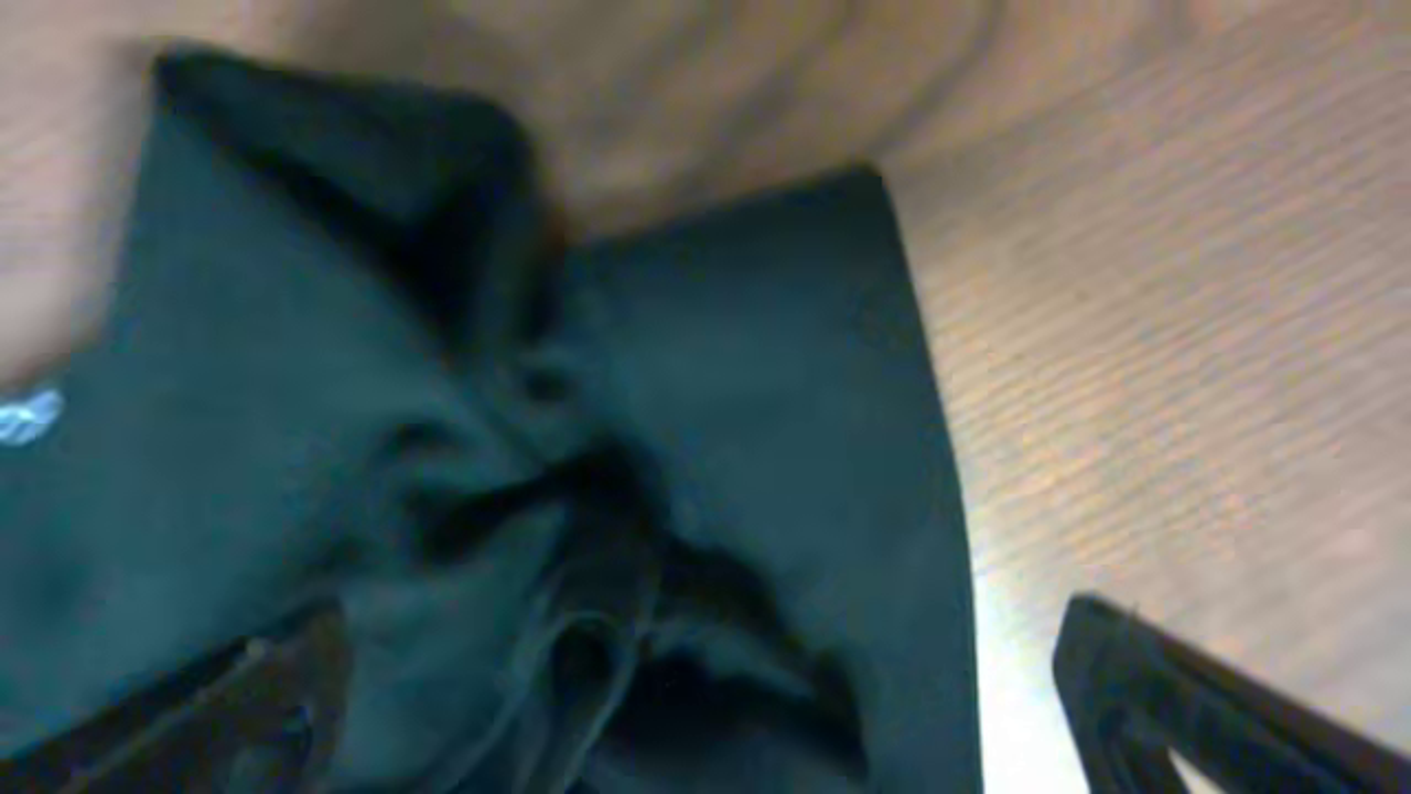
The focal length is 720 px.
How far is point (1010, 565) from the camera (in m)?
0.17
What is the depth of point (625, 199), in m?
0.16
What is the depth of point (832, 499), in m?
0.17
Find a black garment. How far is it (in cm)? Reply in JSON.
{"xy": [585, 453], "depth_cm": 16.8}
